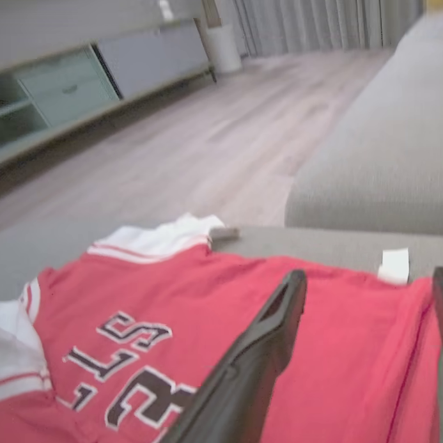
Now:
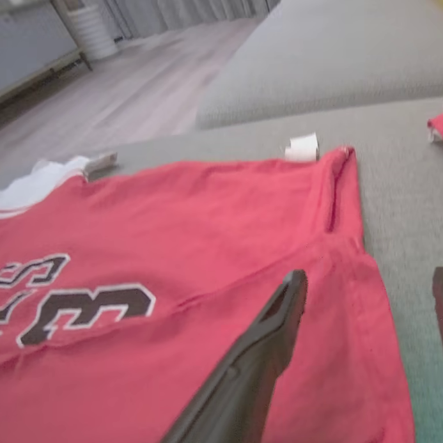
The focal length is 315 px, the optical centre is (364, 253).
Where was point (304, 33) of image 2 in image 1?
[419, 108]
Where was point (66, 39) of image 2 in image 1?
[200, 53]
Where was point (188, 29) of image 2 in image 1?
[306, 54]
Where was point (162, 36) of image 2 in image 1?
[282, 57]
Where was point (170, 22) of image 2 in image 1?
[292, 45]
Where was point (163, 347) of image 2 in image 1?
out of view
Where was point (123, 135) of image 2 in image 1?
[228, 155]
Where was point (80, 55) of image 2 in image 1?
[209, 68]
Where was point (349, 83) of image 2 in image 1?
out of view
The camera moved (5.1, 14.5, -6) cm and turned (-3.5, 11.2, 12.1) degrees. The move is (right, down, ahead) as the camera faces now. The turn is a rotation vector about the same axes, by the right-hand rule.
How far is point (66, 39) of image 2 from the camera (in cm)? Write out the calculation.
In image 1: (200, 53)
Lens distortion: too large to triangulate
Depth ≈ 207.4 cm
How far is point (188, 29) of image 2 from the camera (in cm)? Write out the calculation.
In image 1: (306, 54)
Lens distortion: too large to triangulate
Depth ≈ 286.1 cm
